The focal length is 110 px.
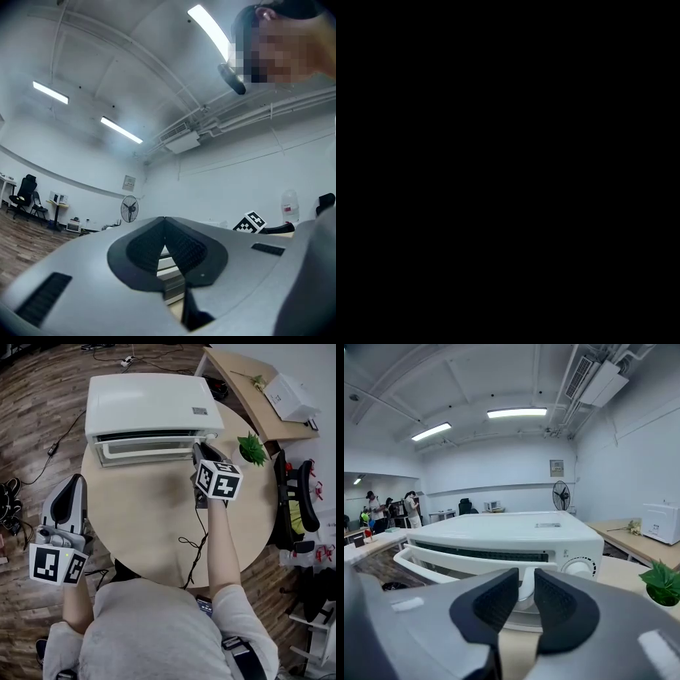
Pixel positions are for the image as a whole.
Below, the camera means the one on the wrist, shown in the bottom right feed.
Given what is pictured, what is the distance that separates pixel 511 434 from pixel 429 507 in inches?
167.12

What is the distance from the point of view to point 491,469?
11.904 feet

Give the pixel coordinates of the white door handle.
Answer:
[432, 565]

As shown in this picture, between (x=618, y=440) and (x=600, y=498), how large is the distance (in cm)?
141.7

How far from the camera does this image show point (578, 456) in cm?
303.4

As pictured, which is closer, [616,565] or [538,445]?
[616,565]

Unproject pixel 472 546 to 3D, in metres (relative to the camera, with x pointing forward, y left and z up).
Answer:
(0.149, 0.057, -0.049)

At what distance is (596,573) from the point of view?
0.429 ft

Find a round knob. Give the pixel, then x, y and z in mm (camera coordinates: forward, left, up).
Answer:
[579, 567], at (130, -95, -80)

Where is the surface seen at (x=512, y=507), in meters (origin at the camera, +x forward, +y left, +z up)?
(3.892, -0.010, 0.143)

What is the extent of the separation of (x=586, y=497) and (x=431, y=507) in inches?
227.73

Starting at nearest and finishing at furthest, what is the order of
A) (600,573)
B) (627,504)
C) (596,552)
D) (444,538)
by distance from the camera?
(596,552), (444,538), (600,573), (627,504)

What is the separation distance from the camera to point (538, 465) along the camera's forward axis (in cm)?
347.6

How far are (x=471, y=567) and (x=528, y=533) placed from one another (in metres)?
0.112

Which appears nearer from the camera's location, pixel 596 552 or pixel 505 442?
pixel 596 552

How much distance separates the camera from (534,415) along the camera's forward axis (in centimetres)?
247.3

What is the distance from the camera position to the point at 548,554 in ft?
0.507

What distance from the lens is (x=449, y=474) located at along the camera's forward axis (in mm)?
3766

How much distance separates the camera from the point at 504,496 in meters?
3.829
